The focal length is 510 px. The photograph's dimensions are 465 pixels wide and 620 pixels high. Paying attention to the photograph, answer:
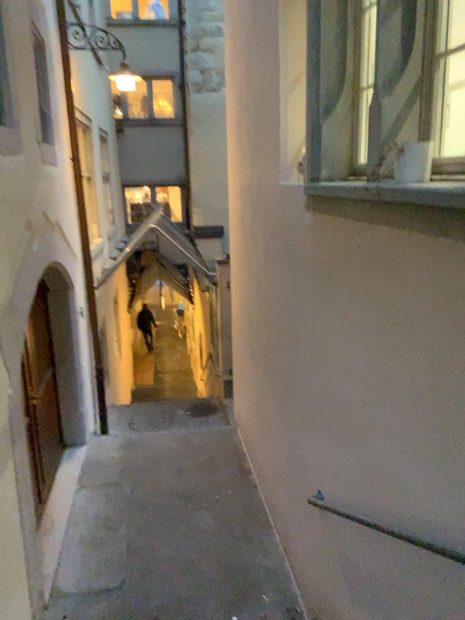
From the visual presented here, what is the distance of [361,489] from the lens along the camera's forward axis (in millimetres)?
2307

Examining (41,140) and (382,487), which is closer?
(382,487)

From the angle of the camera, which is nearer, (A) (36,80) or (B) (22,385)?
(B) (22,385)

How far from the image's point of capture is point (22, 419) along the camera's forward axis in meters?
2.88

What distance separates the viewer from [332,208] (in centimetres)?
250

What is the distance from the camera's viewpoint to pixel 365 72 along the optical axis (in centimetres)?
260

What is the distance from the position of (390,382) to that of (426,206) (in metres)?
0.69

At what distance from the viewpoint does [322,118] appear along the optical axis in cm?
269

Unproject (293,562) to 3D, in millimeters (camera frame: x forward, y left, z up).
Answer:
(3617, -433, -1821)

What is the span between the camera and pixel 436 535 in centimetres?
164

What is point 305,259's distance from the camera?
2.97 meters

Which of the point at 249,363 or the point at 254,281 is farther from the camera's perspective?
the point at 249,363

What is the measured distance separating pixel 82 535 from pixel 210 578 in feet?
3.91

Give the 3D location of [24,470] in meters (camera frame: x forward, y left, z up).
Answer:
(2.88, 1.16, -0.93)

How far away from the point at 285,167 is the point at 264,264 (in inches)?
36.4

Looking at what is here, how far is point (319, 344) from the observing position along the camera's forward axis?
2801 mm

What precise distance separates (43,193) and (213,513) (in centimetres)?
298

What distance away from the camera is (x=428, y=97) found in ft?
6.32

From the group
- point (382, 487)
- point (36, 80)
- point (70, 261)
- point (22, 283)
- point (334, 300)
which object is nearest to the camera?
point (382, 487)

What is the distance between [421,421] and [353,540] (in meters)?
1.05

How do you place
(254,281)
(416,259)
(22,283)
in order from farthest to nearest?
(254,281)
(22,283)
(416,259)

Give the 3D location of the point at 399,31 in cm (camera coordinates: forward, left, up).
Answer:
(192, -63, 101)

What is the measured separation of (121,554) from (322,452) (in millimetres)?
2061
